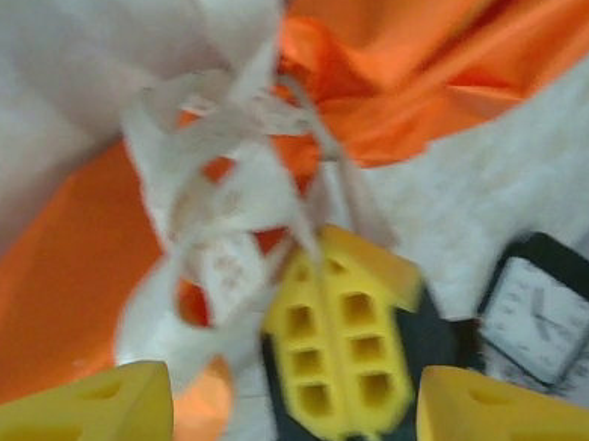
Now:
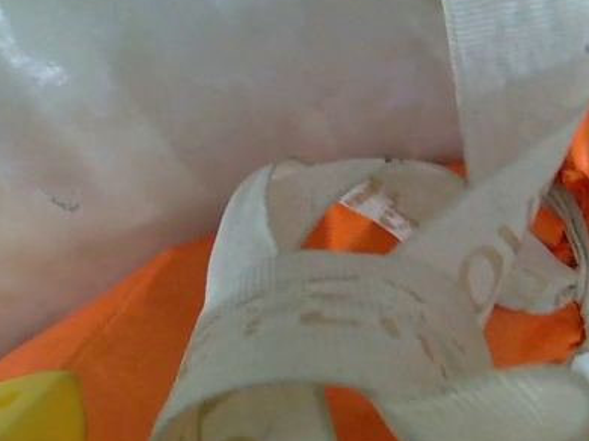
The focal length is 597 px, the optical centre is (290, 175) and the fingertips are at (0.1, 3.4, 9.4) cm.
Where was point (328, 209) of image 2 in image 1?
[176, 107]
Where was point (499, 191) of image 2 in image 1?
[251, 71]
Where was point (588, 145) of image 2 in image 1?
[290, 44]
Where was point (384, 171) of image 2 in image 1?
[191, 78]
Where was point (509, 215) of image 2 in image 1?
[260, 79]
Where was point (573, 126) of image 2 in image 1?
[277, 34]
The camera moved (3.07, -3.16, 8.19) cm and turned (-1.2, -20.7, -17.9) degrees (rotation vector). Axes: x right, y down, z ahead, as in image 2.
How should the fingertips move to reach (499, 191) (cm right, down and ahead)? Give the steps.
In image 1: (251, 71)
Lens distortion: small
Without the rotation = (251, 71) rotated by (1.2, 20.7, 17.9) degrees = (508, 80)
Shift in y = 80 - 191 = -111 px
Pixels from centre = 80 - 175 = -95 px
Depth = (focal length × move down - pixels from centre × move ahead) / shift = (597 × (-3.16) - (-95) × 8.19) / (-111) = (-1886.52 - (-778.05)) / (-111) = -1108.47 / (-111) = 10.0 cm
Right of the camera = (x - centre x) × depth / focal length = (499 - 290) × 10.0 / 597 = 3.5 cm
Down from the camera = (y - centre y) × depth / focal length = (191 - 175) × 10.0 / 597 = 0.3 cm
Offset = (right, down, depth) - fingertips = (3.5, 0.3, 10.0) - (0.1, 3.4, 9.4) = (3.4, -3.1, 0.6) cm
Is that point where the fingertips would close? no
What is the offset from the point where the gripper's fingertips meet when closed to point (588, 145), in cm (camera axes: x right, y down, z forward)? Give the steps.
In image 1: (290, 44)
Lens distortion: small
Without the rotation = (290, 44) rotated by (1.2, 20.7, 17.9) degrees = (560, 62)
Shift in y = 62 - 145 = -83 px
Pixels from centre = 62 - 175 = -113 px
Depth = (focal length × move down - pixels from centre × move ahead) / shift = (597 × (-3.16) - (-113) × 8.19) / (-83) = (-1886.52 - (-925.47)) / (-83) = -961.05 / (-83) = 11.6 cm
Right of the camera = (x - centre x) × depth / focal length = (588 - 290) × 11.6 / 597 = 5.8 cm
Down from the camera = (y - centre y) × depth / focal length = (145 - 175) × 11.6 / 597 = -0.6 cm
Offset = (right, down, depth) - fingertips = (5.8, -0.6, 11.6) - (0.1, 3.4, 9.4) = (5.7, -4.0, 2.2) cm
Is that point where the fingertips would close? no
